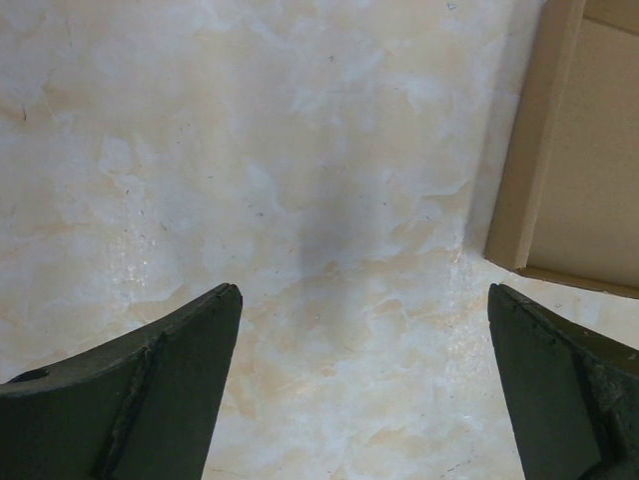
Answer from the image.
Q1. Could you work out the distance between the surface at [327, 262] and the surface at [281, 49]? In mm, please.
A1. Looks like 102 mm.

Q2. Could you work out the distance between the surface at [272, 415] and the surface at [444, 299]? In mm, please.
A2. Looks like 106 mm.

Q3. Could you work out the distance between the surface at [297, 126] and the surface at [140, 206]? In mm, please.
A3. Looks like 81 mm.

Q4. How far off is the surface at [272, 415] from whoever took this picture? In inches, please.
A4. Roughly 8.7 in from the viewpoint.

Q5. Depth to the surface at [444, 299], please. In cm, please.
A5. Looks like 21.7 cm.

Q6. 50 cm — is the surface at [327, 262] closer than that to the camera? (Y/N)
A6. Y

